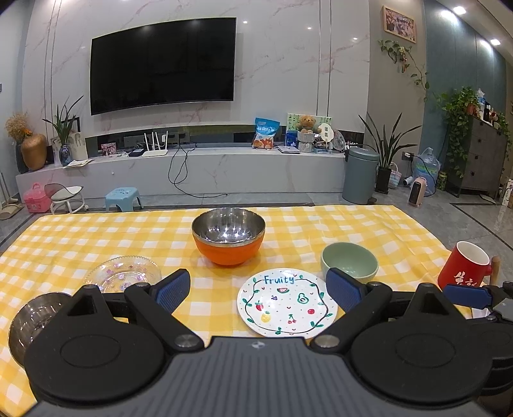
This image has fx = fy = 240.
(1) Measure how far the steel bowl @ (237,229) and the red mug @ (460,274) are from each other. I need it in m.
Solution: 0.42 metres
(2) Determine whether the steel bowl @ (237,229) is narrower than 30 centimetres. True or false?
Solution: True
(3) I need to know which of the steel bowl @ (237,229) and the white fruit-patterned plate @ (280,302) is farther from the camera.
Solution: The steel bowl
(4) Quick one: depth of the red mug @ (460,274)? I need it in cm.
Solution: 29 centimetres
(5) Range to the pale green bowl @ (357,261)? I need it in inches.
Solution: 15 inches
